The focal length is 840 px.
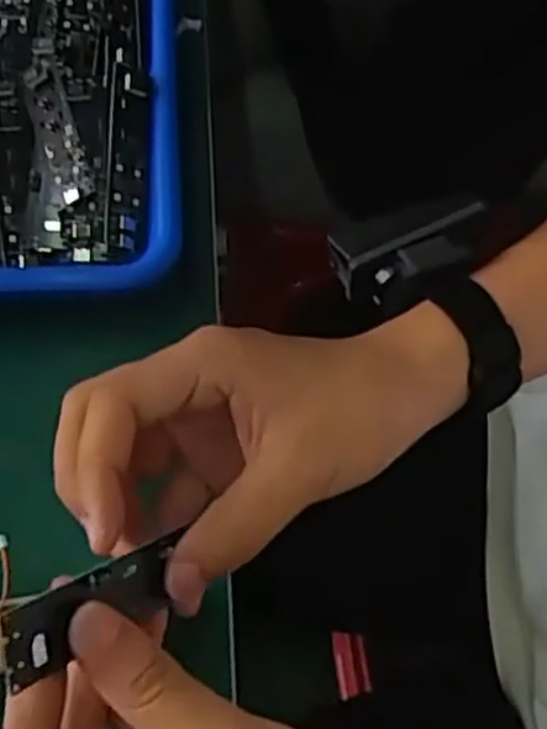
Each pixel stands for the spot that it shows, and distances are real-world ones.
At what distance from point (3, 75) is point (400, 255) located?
243 mm

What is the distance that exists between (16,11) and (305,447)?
0.316m

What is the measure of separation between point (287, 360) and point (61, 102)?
207 millimetres

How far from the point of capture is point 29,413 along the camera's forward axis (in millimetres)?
402

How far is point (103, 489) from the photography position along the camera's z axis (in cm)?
27.9

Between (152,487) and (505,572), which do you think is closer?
(152,487)

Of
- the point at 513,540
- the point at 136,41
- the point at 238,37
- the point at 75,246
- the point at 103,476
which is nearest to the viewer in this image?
the point at 103,476

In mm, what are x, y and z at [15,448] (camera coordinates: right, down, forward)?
(-121, 39, 396)

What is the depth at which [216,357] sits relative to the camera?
0.309 metres

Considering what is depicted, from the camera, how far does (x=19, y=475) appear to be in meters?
0.393

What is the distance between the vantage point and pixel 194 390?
0.302 metres

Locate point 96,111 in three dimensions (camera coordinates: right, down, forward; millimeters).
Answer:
(-92, -132, 424)

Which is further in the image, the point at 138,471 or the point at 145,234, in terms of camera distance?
the point at 145,234

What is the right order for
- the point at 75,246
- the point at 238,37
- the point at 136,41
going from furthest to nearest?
1. the point at 238,37
2. the point at 136,41
3. the point at 75,246

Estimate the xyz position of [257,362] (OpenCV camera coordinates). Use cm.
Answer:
(-0.6, -0.1, 31.2)

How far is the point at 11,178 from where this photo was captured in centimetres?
41.7

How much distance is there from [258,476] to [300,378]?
0.039 meters

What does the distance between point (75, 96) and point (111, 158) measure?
42 millimetres

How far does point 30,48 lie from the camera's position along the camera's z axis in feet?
1.445

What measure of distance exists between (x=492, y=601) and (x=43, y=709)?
32.1 centimetres

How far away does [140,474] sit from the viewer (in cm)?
33.1

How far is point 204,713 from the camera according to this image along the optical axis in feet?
0.852
